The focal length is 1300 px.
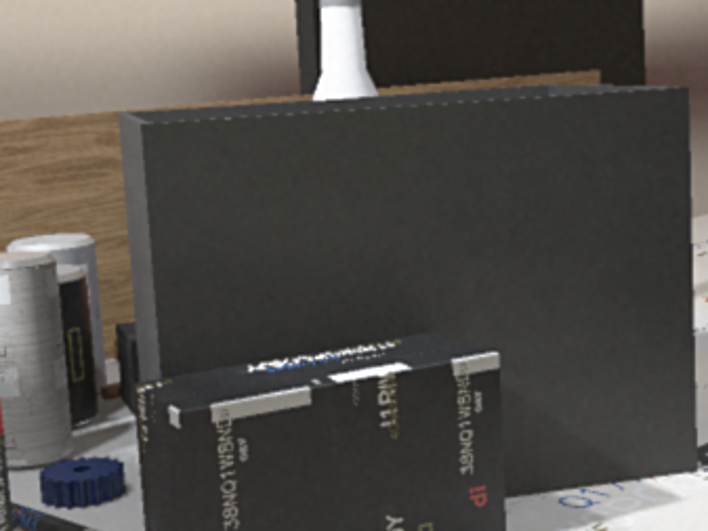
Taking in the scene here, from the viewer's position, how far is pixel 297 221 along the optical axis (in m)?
0.675

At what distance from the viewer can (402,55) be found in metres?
1.980

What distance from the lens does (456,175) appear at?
0.692 m

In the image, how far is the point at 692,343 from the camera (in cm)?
73.8

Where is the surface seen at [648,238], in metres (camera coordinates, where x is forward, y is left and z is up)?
(0.723, -0.163, 0.015)

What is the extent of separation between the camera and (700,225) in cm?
171.8

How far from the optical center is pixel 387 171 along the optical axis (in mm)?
683

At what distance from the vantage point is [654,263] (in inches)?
28.58

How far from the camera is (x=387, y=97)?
87.7 centimetres

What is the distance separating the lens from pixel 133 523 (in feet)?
2.362
